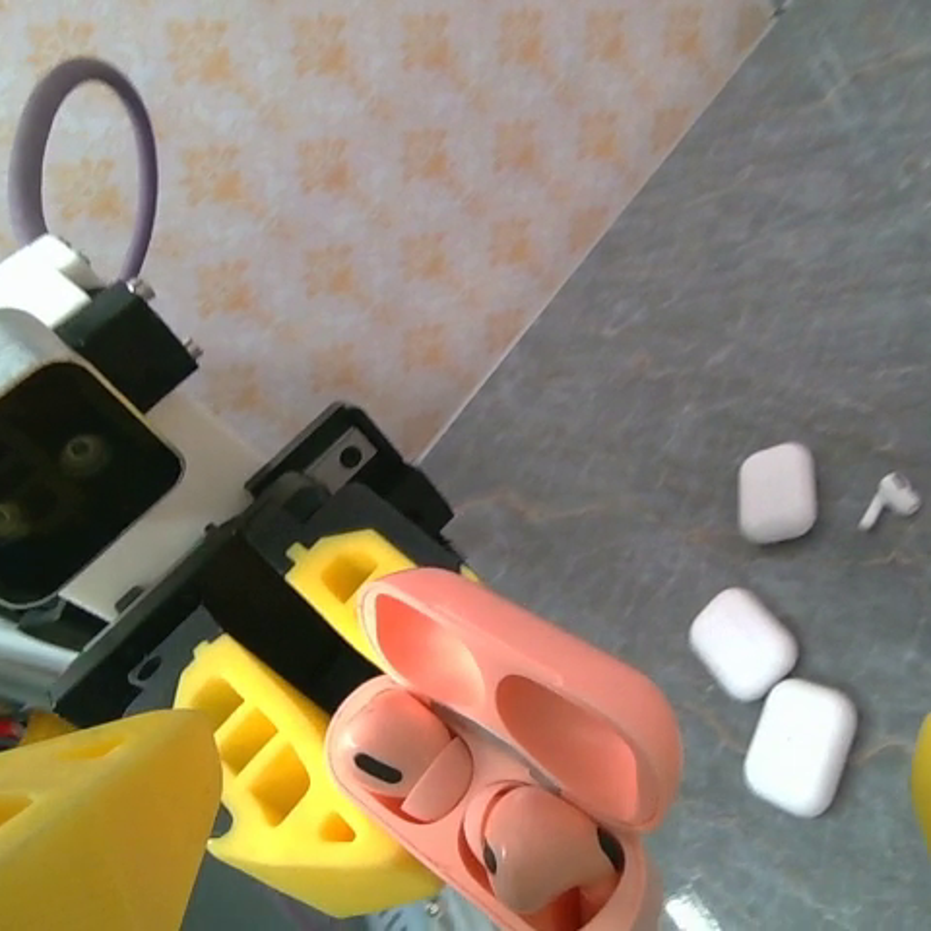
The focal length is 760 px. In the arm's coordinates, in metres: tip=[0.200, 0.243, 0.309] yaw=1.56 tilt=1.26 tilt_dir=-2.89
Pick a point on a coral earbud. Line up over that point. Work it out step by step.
Coral earbud: pixel (540, 844)
Spot straight below the gripper: (628, 774)
Gap right in the image ≈ -0.012 m
Gap up in the image ≈ -0.008 m
Image right, in the arm's axes = (cos(yaw), sin(yaw)) = (cos(1.56), sin(1.56)) = (0.011, 1.000)
Image up, in the arm's axes = (-sin(yaw), cos(yaw)) = (-1.000, 0.011)
Move = gap right × image right + gap up × image up = -0.012 × (0.011, 1.000) + (-0.008) × (-1.000, 0.011) = (0.008, -0.012) m
New position = tip + move = (0.200, 0.243) + (0.008, -0.012) = (0.208, 0.231) m
Length of the move = √(0.008² + (-0.012)²) = 0.014 m
Lined up before the move (within 0.02 m)? 0.014 < 0.02, so yes
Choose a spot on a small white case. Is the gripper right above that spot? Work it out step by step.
Small white case: pixel (738, 639)
Spot straight below the gripper: (628, 774)
Gap right in the image ≈ -0.095 m, ignoring height (the point only appears right of the landing spot because of the viewpoint)
Gap up in the image ≈ 0.157 m
Image right, in the arm's axes = (cos(yaw), sin(yaw)) = (cos(1.56), sin(1.56)) = (0.011, 1.000)
Image up, in the arm's axes = (-sin(yaw), cos(yaw)) = (-1.000, 0.011)
Move = gap right × image right + gap up × image up = -0.095 × (0.011, 1.000) + 0.157 × (-1.000, 0.011) = (-0.158, -0.093) m
New position = tip + move = (0.200, 0.243) + (-0.158, -0.093) = (0.042, 0.150) m
Length of the move = √((-0.158)² + (-0.093)²) = 0.183 m
Lined up (within 0.02 m)? 0.183 ≥ 0.02, so no
